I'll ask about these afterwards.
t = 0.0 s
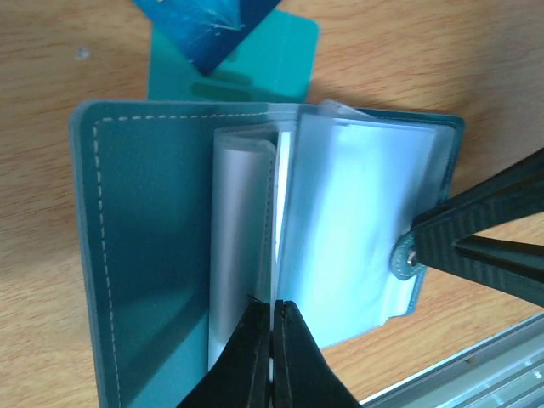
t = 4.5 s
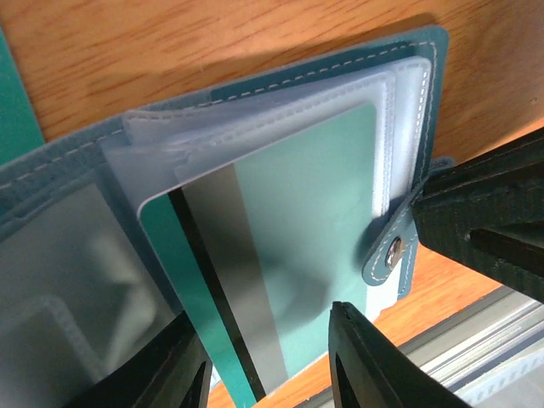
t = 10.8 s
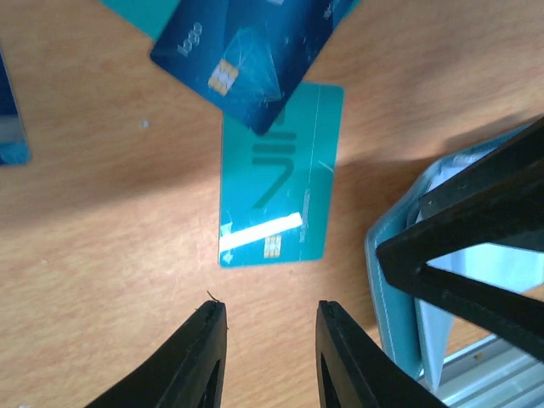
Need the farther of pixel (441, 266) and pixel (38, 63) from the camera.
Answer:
The farther one is pixel (441, 266).
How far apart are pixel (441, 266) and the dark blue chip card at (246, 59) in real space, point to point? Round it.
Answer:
Looks like 0.15 m.
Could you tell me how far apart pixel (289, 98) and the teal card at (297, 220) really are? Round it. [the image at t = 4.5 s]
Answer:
Close to 0.03 m.
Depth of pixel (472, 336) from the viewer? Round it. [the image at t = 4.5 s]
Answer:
Approximately 0.21 m.
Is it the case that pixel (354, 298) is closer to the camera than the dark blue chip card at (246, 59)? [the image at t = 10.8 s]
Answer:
no
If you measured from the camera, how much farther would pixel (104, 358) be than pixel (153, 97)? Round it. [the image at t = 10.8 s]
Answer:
0.03 m, approximately.
